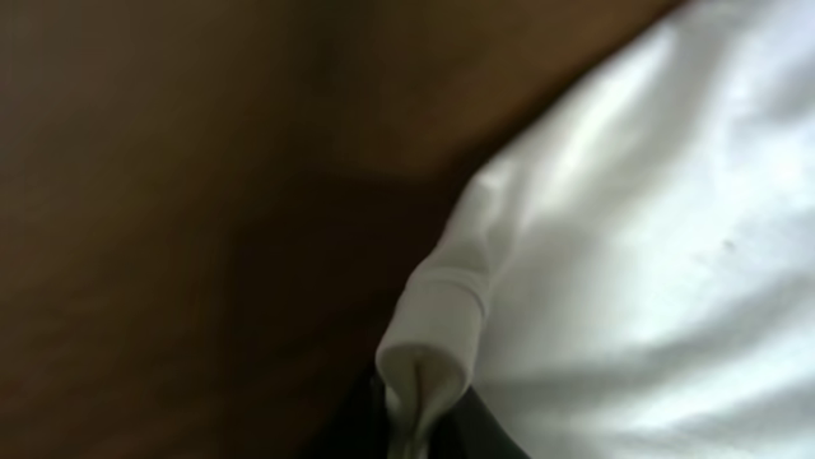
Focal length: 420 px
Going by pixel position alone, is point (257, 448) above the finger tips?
No.
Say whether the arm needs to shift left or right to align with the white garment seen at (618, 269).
That's right.
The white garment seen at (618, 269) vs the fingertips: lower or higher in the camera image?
The white garment seen at (618, 269) is higher in the camera image.
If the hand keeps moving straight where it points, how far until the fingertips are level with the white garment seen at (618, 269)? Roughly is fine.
About 2 centimetres along the axis.
